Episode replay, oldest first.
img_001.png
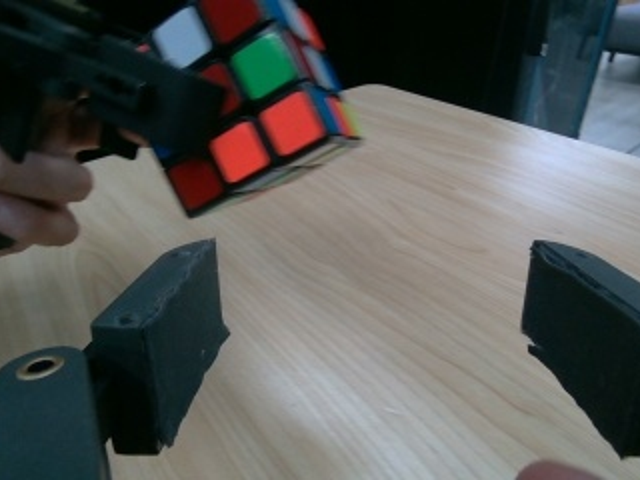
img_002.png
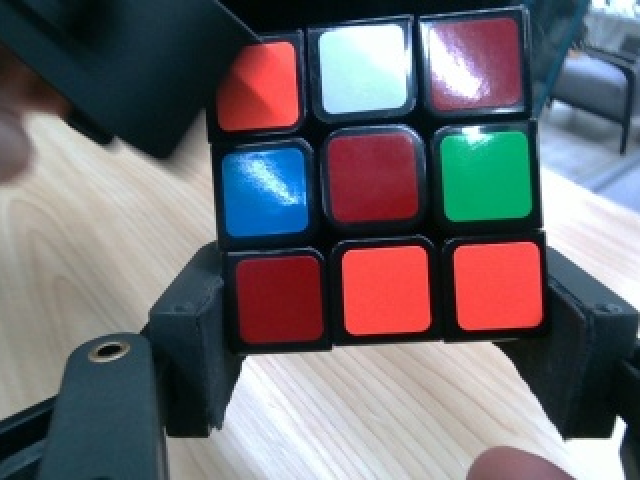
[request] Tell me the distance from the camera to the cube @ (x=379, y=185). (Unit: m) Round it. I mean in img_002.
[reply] 0.07 m
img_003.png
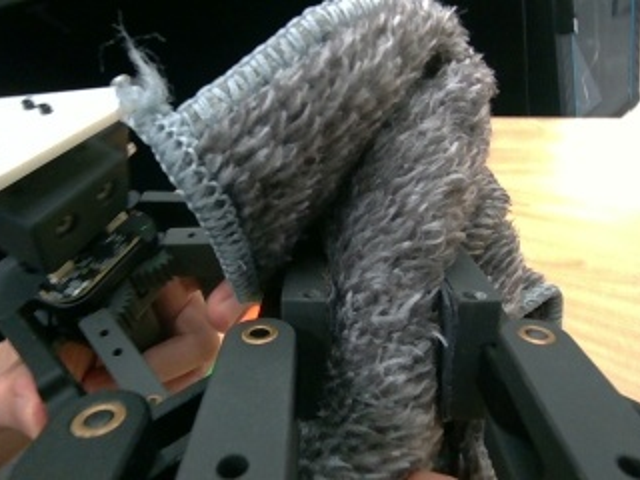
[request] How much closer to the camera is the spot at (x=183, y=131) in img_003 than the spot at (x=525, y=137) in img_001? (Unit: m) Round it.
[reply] 0.40 m
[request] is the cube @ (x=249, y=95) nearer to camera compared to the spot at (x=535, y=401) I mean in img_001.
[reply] Yes
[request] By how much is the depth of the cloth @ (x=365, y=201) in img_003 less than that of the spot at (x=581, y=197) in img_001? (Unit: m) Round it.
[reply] 0.28 m
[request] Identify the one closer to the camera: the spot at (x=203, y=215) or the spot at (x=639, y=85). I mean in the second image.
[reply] The spot at (x=203, y=215)
